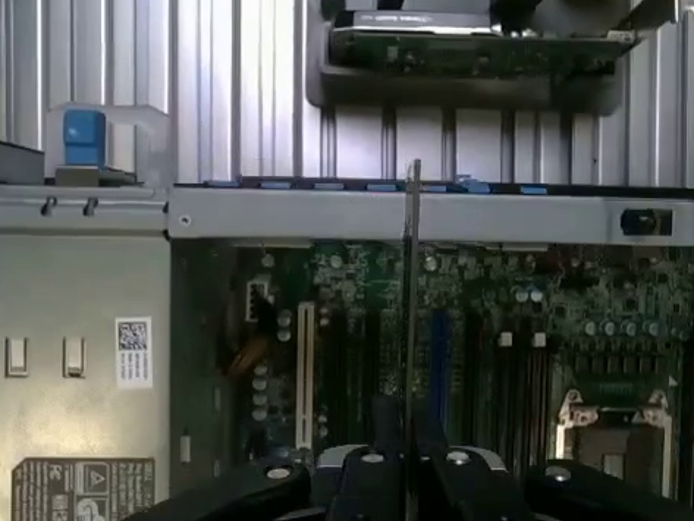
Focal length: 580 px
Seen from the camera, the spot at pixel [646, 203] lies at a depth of 21.0cm.
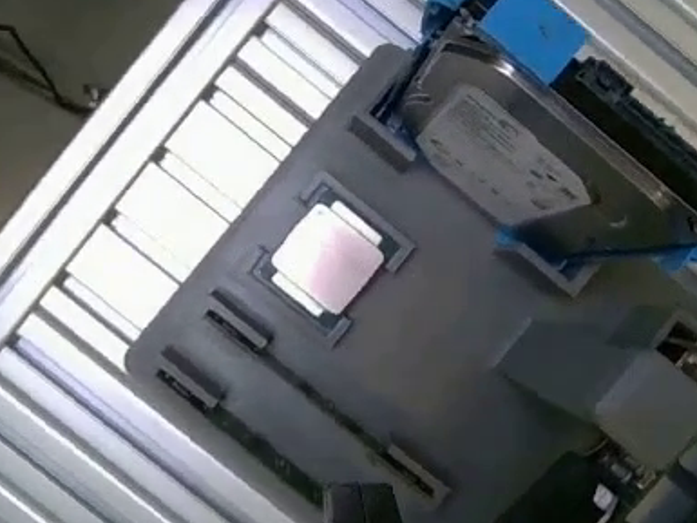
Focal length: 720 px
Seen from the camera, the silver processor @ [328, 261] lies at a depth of 33.5cm.
